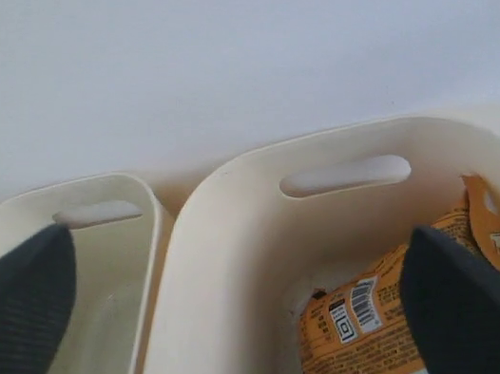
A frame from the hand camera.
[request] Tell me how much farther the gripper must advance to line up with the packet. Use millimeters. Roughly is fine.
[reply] 98
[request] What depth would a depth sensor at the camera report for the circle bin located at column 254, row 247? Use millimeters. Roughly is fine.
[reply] 302
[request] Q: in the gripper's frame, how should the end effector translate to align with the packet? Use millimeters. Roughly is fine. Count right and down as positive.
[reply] (62, 121)
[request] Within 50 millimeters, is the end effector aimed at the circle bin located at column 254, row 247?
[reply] No
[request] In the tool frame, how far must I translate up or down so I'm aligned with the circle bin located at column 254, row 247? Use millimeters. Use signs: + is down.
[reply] 103
